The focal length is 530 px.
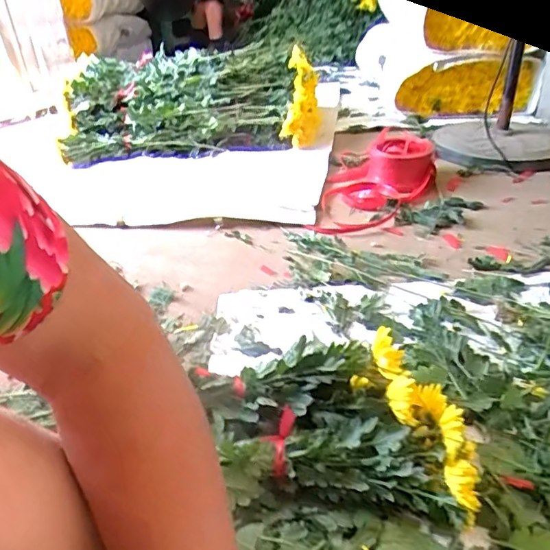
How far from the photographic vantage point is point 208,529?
0.270 meters

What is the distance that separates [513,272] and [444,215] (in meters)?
0.235

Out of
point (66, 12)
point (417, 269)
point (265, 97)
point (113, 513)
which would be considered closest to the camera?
point (113, 513)

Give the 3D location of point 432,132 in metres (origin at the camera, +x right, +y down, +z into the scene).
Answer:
(0.475, -0.430, 1.590)

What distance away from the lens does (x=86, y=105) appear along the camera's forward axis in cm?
174.7

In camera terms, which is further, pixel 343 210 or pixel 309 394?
pixel 343 210

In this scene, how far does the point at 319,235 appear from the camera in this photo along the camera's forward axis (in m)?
1.183

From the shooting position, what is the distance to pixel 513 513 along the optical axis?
1.986ft

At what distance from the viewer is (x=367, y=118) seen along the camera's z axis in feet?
5.874

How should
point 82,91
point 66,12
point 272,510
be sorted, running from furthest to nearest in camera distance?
point 66,12, point 82,91, point 272,510

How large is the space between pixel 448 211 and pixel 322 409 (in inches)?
28.19

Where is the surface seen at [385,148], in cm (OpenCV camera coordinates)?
(28.5, -32.8, 136.5)

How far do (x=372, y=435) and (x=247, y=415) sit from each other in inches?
6.39

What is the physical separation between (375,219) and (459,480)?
0.743 meters

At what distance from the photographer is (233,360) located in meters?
0.896

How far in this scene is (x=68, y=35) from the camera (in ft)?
7.940

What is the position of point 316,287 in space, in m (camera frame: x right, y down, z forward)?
(0.080, 0.024, 1.012)

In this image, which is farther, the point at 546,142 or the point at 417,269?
the point at 546,142

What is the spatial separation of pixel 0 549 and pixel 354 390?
0.489 m

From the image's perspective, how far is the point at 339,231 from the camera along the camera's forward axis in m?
1.192

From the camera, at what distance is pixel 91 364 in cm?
28.3

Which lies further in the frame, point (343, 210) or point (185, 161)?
point (185, 161)

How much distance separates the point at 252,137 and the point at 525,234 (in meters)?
0.841
